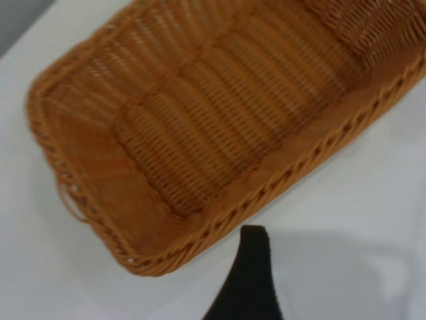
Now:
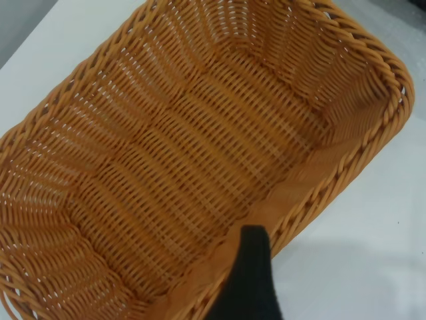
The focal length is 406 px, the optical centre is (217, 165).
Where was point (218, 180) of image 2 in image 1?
[257, 114]
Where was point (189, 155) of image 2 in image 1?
[231, 89]
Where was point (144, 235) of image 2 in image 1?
[184, 158]
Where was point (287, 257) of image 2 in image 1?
[315, 188]
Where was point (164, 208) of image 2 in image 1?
[204, 136]
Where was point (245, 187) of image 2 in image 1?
[282, 121]
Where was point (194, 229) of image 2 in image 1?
[231, 156]
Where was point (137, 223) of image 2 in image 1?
[178, 147]
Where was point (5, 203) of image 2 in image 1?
[65, 114]
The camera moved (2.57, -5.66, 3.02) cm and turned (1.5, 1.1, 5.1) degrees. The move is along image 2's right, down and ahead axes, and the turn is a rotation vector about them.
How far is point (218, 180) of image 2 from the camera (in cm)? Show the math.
Same point in image 1: (257, 114)
Lens distortion: small
Corrected for the turn = (257, 114) rotated by (-1.5, -1.1, -5.1) degrees = (245, 122)
Disparity in y = 122 − 180 = -58 px
Pixels from centre = 122 − 165 = -43 px
Depth = (focal length × move down − pixels from centre × move ahead) ÷ disparity = (406 × (-5.66) − (-43) × 3.02) ÷ (-58) = (-2297.96 − (-129.86)) ÷ (-58) = -2168.1 ÷ (-58) = 37.4 cm
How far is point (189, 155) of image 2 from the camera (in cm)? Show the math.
Same point in image 1: (231, 89)
Lens distortion: small
Corrected for the turn = (231, 89) rotated by (-1.5, -1.1, -5.1) degrees = (217, 99)
Disparity in y = 99 − 155 = -56 px
Pixels from centre = 99 − 165 = -66 px
Depth = (focal length × move down − pixels from centre × move ahead) ÷ disparity = (406 × (-5.66) − (-66) × 3.02) ÷ (-56) = (-2297.96 − (-199.32)) ÷ (-56) = -2098.64 ÷ (-56) = 37.5 cm
